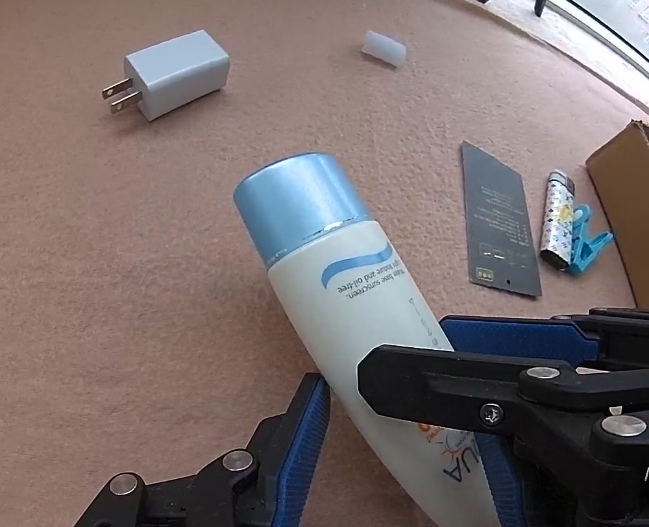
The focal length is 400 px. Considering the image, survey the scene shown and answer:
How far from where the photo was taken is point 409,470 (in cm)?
10.4

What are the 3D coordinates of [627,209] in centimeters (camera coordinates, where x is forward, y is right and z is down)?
(23.9, 22.8, -4.5)

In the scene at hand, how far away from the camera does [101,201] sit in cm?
15.6

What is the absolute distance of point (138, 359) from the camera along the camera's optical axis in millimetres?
136

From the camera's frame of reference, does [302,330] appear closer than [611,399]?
No

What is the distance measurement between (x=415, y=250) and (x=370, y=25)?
19.1 centimetres

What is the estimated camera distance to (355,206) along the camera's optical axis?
123mm

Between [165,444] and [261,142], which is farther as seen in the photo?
[261,142]

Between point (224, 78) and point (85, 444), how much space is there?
179mm

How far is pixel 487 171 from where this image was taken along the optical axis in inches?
9.12

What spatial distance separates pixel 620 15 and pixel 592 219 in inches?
23.70

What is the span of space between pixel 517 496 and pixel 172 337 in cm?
12.7

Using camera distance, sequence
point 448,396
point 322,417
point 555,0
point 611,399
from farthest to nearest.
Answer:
point 555,0 → point 322,417 → point 448,396 → point 611,399

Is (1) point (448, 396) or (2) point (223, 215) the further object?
(2) point (223, 215)

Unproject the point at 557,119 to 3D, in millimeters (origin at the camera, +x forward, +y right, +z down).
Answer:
(300, 205, -136)

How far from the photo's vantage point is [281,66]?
21.9 centimetres

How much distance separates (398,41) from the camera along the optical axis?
0.267 metres

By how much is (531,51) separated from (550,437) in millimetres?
437

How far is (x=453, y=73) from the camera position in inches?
10.68

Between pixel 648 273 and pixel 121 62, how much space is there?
1.234ft

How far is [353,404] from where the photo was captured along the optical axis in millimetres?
110

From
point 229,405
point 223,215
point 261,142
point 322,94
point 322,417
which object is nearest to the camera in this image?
point 322,417

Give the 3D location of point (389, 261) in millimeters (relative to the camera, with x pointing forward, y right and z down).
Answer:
(119, 20, 0)
